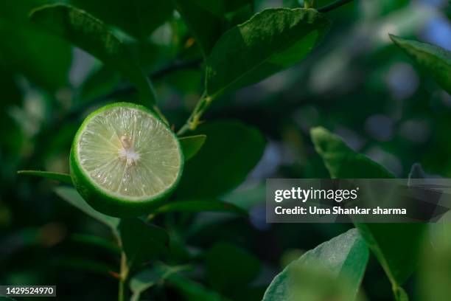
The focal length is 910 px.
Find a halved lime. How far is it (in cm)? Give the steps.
Location: (124, 160)
Edges: (101, 108), (147, 212)
Span in pixels = √((147 − 101)² + (212 − 108)²) = 114 px
Actual span ≈ 4.5 cm
Distance = focal length × actual span ÷ span in pixels = 910 × 4.5 ÷ 114 = 35.9 cm
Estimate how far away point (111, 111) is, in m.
0.37
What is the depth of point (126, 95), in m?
0.51
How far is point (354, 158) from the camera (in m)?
0.36
